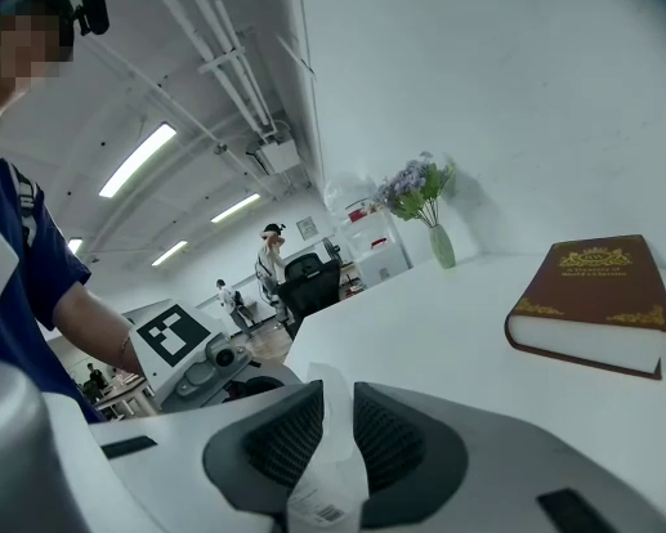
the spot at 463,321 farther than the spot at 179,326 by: 0.112m
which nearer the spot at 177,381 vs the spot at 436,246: The spot at 177,381
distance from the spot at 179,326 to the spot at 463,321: 0.380m
